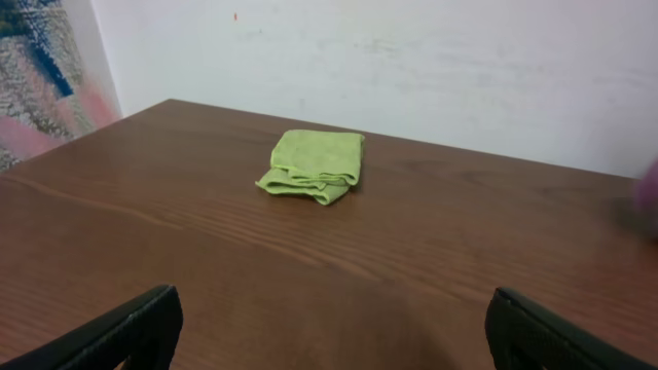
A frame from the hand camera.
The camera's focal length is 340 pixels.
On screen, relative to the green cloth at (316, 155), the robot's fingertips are lower.
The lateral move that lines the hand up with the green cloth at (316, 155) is 22 millimeters left.
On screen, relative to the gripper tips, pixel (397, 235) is higher.
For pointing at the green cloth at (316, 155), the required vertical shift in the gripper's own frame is down.
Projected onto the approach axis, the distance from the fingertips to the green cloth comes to 352 millimeters.
